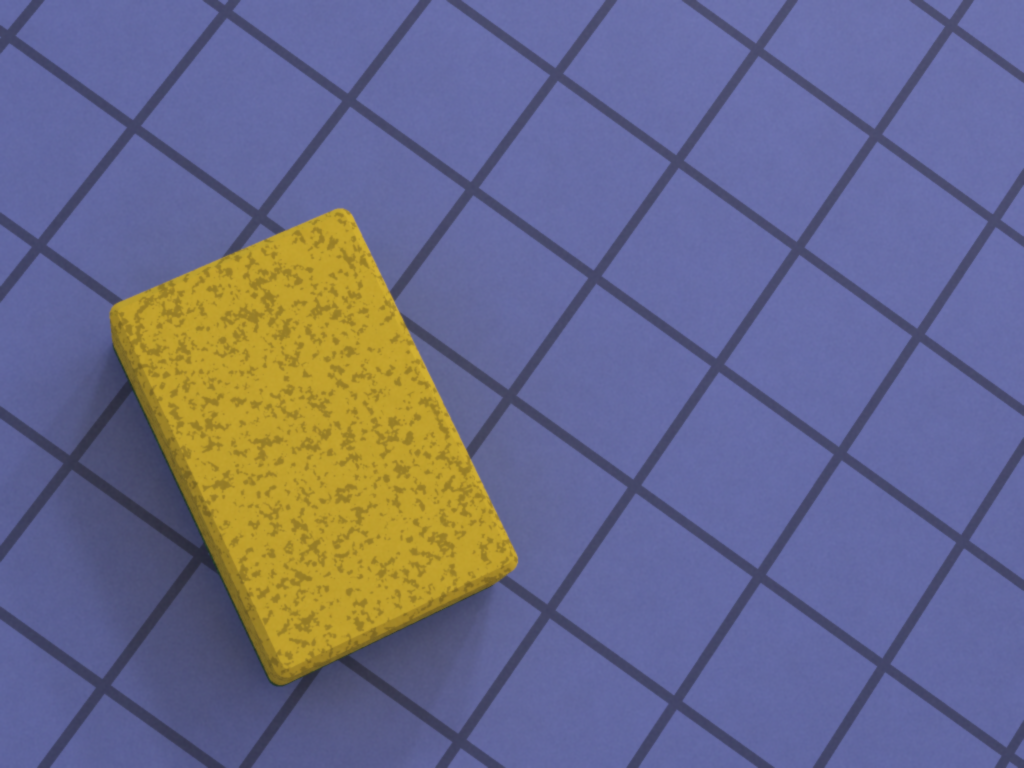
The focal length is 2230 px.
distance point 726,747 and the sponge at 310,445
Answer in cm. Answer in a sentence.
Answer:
distance from point 726,747 to the sponge at 310,445 is roughly 13.9 cm
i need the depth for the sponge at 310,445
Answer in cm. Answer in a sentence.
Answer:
The range from the camera to the sponge at 310,445 is 54.7 cm.
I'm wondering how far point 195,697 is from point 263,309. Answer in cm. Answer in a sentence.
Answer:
Measured in 3D, the distance from point 263,309 to point 195,697 is 10.2 cm.
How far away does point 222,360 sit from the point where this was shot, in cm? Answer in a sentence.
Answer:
Point 222,360 has a depth from the camera of 54.8 cm.
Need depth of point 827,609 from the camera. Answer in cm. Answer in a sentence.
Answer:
From the viewpoint of this photo, point 827,609 is 59.8 cm away.
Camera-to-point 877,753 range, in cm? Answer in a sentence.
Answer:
Looking through the camera, point 877,753 is about 59.3 cm away.
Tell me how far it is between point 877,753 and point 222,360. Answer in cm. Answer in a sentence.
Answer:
The Euclidean distance from point 877,753 to point 222,360 measures 20.3 cm.
